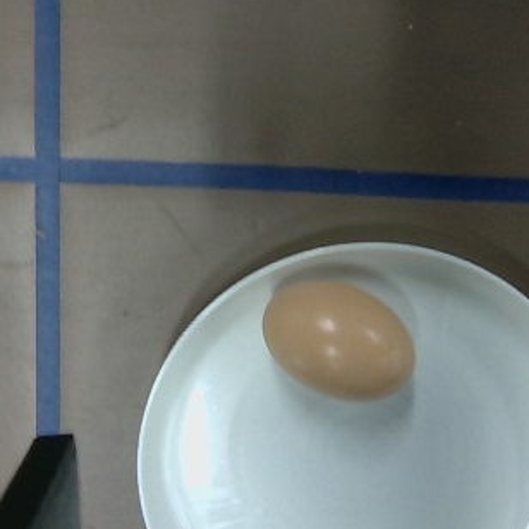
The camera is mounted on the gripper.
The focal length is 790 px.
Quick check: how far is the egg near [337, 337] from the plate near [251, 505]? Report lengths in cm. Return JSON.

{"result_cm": 9.5}

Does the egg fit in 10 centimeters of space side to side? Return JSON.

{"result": true}

